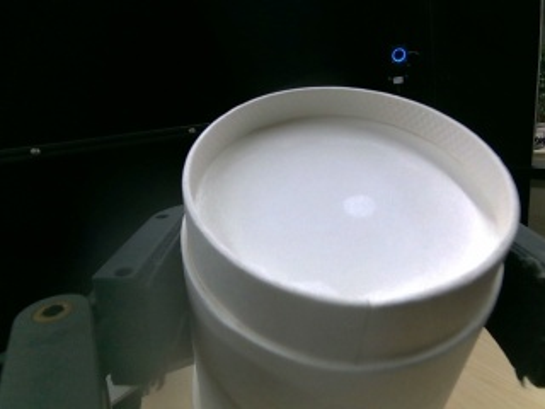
3 m — is pixel (288, 72) closer than that to the camera? Write 1 for yes and 0 for no. 1
Is pixel (87, 193) less than 0.5 m out from the lens? Write 1 for yes and 0 for no. 0
Can you tell how far pixel (474, 69) is from the camera? A rough figure will do. Roughly 1.3 m.
how far pixel (474, 69) from pixel (489, 144)
A rough figure will do. Roughly 0.3 m in a straight line.
